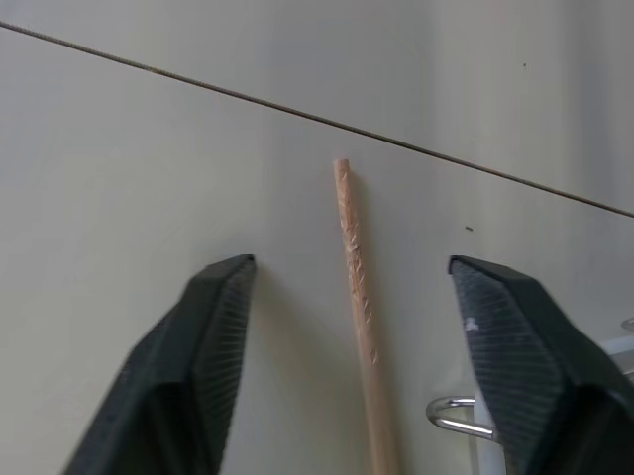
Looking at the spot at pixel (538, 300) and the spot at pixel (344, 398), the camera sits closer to the spot at pixel (538, 300).
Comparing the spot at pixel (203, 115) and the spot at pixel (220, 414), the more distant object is the spot at pixel (203, 115).
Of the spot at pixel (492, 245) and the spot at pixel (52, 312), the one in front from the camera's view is the spot at pixel (52, 312).
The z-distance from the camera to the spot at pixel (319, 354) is 0.107 metres.
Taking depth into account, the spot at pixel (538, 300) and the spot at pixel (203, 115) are 0.095 metres apart.
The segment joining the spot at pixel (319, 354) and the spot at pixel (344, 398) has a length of 0.014 metres.
